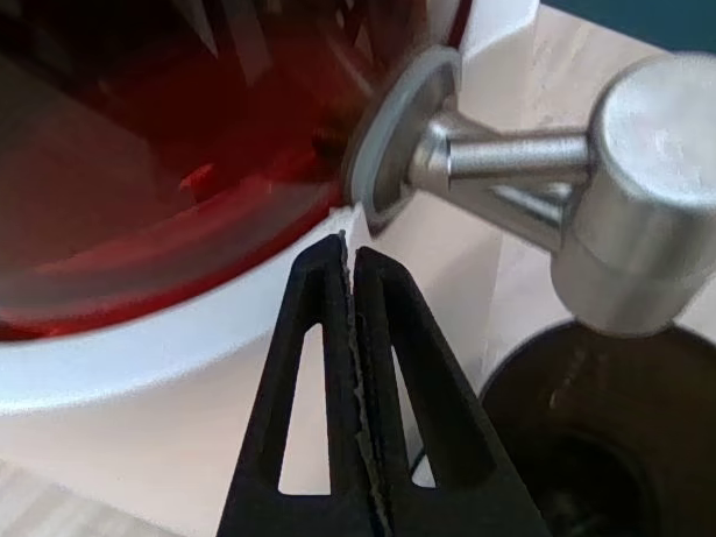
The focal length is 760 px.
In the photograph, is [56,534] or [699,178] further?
[56,534]

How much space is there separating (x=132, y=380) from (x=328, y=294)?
0.042 metres

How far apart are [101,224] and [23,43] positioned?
0.033m

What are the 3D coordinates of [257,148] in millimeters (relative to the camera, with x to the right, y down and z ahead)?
(-16, -19, 121)

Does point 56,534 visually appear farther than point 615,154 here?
Yes

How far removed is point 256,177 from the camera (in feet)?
0.411

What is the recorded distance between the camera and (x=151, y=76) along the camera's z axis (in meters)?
0.104

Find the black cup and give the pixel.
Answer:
[647, 473]

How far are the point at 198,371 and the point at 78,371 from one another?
0.022 metres

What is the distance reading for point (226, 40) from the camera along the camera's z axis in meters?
0.107

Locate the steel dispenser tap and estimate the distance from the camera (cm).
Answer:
(647, 181), 9.9 cm

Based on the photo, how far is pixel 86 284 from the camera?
129mm

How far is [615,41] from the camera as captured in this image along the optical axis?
0.440 metres

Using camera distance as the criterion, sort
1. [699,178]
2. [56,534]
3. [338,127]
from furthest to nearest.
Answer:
1. [56,534]
2. [338,127]
3. [699,178]

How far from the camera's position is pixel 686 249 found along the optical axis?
0.105 metres

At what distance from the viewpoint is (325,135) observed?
128 millimetres

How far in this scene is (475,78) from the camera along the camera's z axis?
15.4 cm

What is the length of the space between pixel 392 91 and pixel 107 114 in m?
0.049

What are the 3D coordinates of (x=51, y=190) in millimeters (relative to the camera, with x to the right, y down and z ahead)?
(-47, -12, 113)
